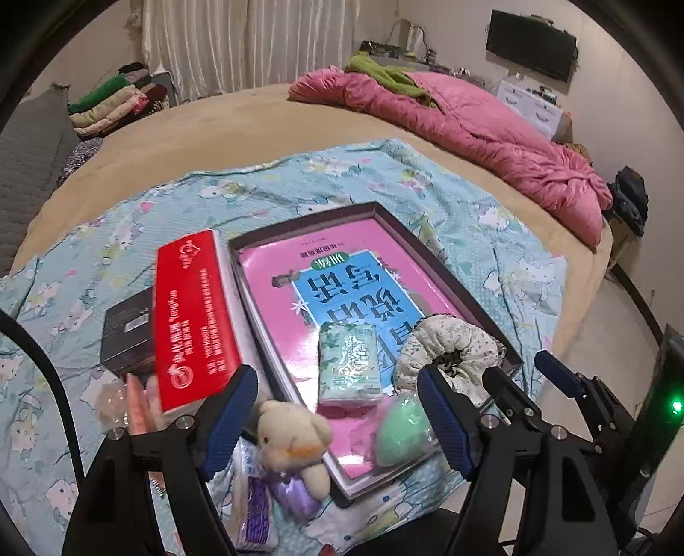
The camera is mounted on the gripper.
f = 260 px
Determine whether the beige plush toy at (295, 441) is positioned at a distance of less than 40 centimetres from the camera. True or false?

True.

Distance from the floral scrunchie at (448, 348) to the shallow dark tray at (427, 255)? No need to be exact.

It comes to 14 centimetres.

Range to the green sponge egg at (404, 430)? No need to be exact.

About 18 centimetres from the camera.

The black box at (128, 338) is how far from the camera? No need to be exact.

The depth is 18 centimetres.

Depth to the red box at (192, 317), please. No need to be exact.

Approximately 18 centimetres.

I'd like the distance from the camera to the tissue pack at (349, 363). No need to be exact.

About 22 centimetres.

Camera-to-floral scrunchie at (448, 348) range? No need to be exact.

That's 23 centimetres.

